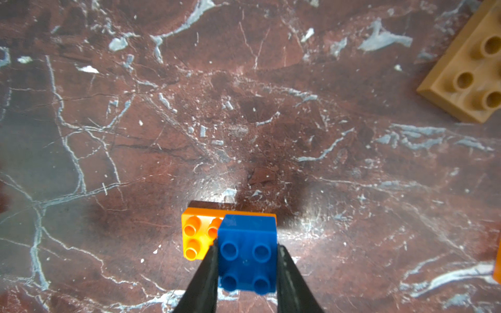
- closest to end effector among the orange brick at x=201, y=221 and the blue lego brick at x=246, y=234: the blue lego brick
